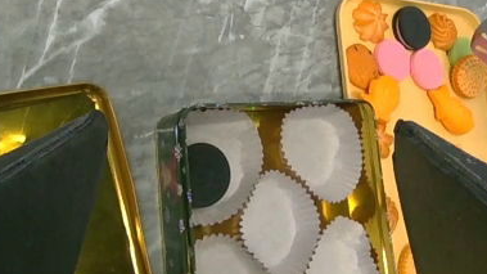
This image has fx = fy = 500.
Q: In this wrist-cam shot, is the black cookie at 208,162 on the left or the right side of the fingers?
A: left
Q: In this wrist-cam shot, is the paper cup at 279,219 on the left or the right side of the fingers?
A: right
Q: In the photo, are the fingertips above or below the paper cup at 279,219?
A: above
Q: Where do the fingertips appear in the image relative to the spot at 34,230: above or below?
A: above
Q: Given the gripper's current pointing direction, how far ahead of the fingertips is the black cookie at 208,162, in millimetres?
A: 101 millimetres
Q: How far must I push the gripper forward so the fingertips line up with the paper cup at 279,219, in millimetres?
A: 76 millimetres
